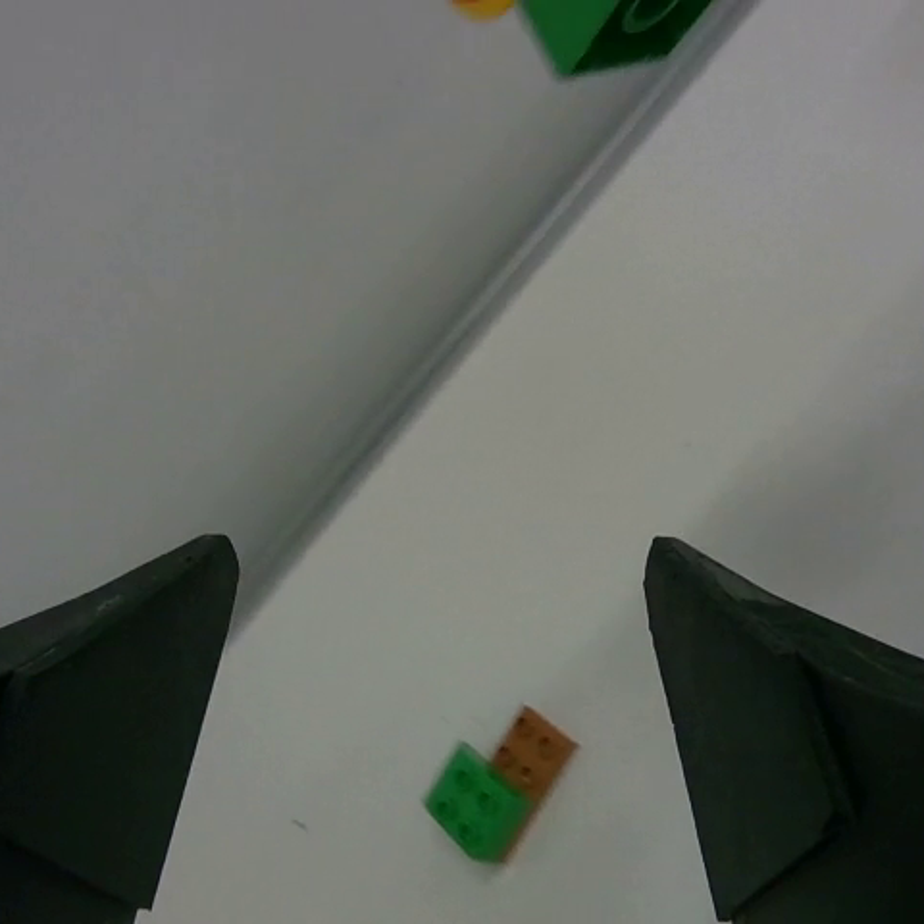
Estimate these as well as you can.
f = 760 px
8.5 cm: is the green plastic brick seen at (474,807) wider than that? Write 1 for yes and 0 for no.

0

what's the real distance the green plastic brick seen at (474,807) to the brown lego seen at (534,751)

3.8 cm

